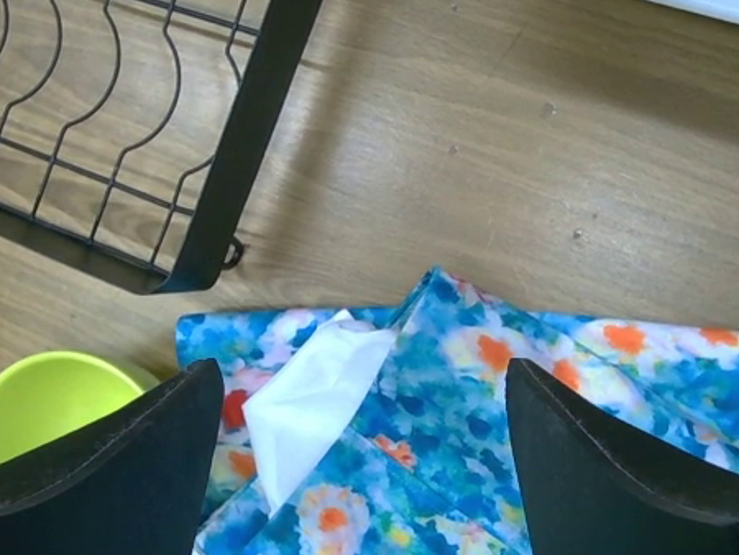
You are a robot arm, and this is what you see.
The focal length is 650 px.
Q: Give me the range from the camera to point <527, 202>. Give it in centimetres. Format: JSON
A: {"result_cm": 30.3}
Q: What depth does the camera see the floral cloth at <629, 401> at, in centimetres? Format: JSON
A: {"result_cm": 28.0}
Q: depth of point <680, 89>
Give it in centimetres. Format: JSON
A: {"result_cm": 28.8}
Q: Of point <84, 473> and point <434, 173>, is the latter farther from the camera? Format: JSON
A: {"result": true}
Q: Length of the straight line joining the floral cloth at <629, 401> and point <527, 202>, in centimetres? Format: JSON
A: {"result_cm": 10.1}
Q: I'd like the distance from the camera to point <352, 537>. Give it in centimetres. Format: JSON
A: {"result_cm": 30.3}
Q: how about point <235, 371>, is it farther than 50 cm from the camera
Format: JSON
A: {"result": false}
